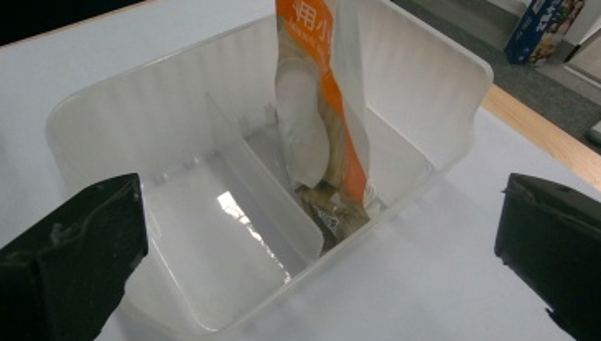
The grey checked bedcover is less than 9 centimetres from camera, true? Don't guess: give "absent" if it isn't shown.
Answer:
absent
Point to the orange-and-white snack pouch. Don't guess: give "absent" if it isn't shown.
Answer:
(x=320, y=91)
